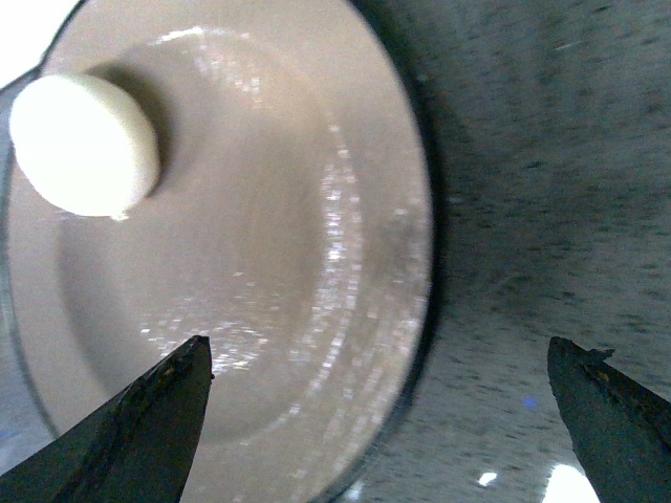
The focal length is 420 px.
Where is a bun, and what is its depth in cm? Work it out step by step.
Position in the image: (85, 145)
Edges: (15, 145), (156, 145)
Size in pixels = 156 - 15 = 141 px
Physical size ≈ 6.0 cm
Distance = focal length × physical size / size in pixels = 420 × 6.0 / 141 = 17.9 cm
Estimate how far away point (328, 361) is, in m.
0.15
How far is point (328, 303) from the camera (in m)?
0.15
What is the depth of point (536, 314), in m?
0.14
